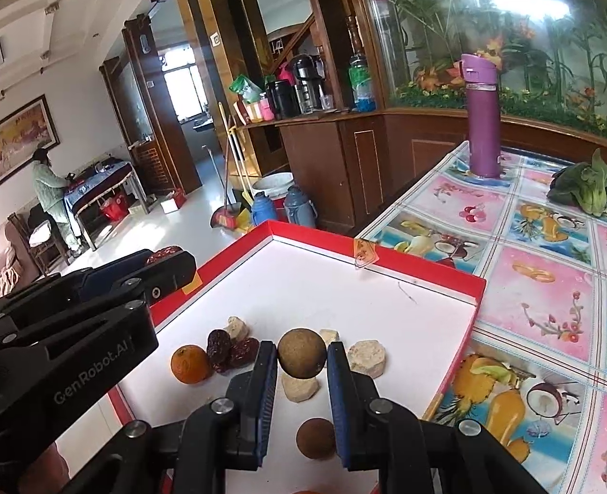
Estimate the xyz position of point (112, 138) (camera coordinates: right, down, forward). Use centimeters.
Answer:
(-298.6, -178.3, 369.9)

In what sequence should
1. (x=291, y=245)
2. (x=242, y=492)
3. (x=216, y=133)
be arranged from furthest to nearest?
1. (x=216, y=133)
2. (x=291, y=245)
3. (x=242, y=492)

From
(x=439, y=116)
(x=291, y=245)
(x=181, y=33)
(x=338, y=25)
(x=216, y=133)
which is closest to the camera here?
(x=291, y=245)

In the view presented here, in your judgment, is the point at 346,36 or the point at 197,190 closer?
the point at 346,36

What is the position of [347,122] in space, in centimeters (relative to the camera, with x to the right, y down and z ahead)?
(21.7, -62.2, 136.8)

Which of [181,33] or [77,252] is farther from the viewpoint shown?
[181,33]

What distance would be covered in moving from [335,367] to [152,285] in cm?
8.8

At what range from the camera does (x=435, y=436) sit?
0.063m

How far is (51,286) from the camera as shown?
0.369 feet

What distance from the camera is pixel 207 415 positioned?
0.069m

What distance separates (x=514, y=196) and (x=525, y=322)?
0.875ft

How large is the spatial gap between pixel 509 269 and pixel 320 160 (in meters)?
1.414

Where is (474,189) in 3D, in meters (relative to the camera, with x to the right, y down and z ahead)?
(0.277, -0.100, 0.416)

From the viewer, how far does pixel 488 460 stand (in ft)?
0.158

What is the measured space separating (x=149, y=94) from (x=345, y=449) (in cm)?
369.5

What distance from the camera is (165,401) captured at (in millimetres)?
197

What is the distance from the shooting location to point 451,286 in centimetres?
22.7

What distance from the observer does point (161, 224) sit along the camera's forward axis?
9.132 ft

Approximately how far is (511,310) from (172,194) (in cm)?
341.9

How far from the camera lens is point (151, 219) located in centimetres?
299.1

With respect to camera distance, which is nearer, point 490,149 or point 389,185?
point 490,149

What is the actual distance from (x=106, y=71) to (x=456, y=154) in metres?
4.926

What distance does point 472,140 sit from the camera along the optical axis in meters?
0.441
